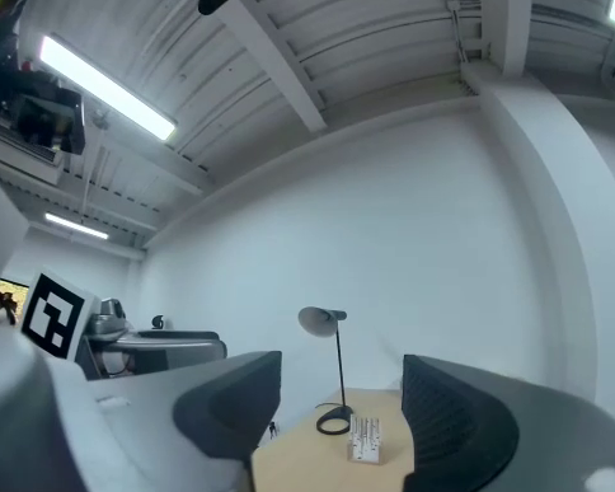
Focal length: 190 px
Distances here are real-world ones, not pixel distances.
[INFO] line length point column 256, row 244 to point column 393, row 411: 59.9 in
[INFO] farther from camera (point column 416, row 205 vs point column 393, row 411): Point column 416, row 205
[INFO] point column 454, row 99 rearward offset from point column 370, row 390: 6.5 in
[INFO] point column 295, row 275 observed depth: 53.2 in
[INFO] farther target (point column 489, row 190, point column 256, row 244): Point column 256, row 244
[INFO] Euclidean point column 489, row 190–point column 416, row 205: 18.2 in
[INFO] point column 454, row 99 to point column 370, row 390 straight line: 79.3 in
